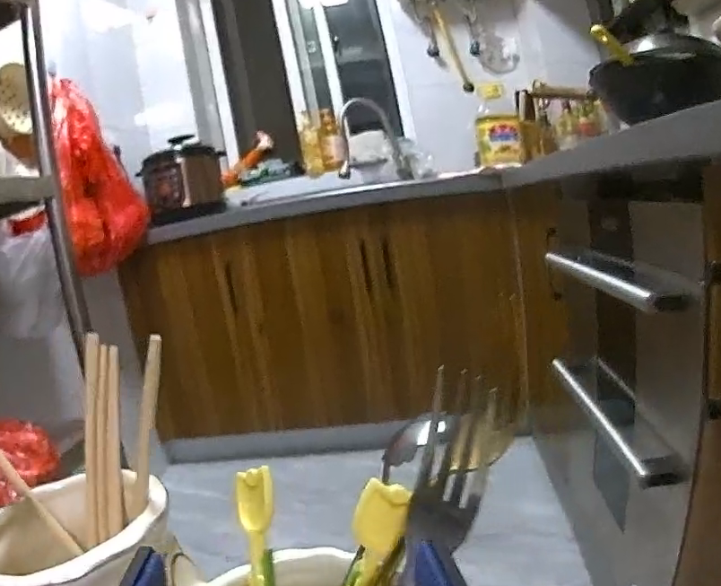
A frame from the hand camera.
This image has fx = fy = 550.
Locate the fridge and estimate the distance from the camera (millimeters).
Not visible.
